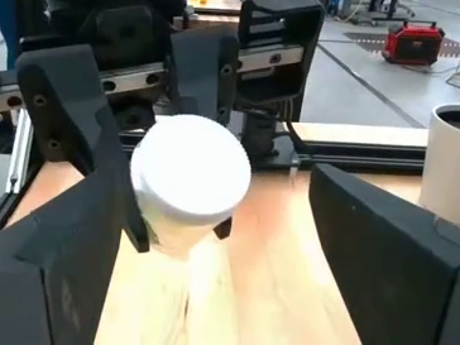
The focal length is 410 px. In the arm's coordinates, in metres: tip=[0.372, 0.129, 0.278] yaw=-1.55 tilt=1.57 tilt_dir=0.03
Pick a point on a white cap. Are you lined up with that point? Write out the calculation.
White cap: pixel (192, 173)
Going straight down, the gripper lands at: (219, 185)
Error right in the picture: about -0.007 m
Error up in the picture: about -0.016 m (measured in the arm's xy plane; from this camera angle, the point appears above the landing spot)
Picture right, in the arm's axes = (cos(yaw), sin(yaw)) = (cos(-1.55), sin(-1.55)) = (0.021, -1.000)
Picture up, in the arm's axes = (-sin(yaw), cos(yaw)) = (1.000, 0.021)
Move = error right * picture right + error up * picture up = -0.007 * (0.021, -1.000) + (-0.016) * (1.000, 0.021) = (-0.016, 0.007) m
Goal = tip + move = (0.372, 0.129) + (-0.016, 0.007) = (0.356, 0.136) m
Length of the move = sqrt((-0.016)^2 + 0.007^2) = 0.017 m
Lined up (within 0.02 m)? 0.017 < 0.02, so yes
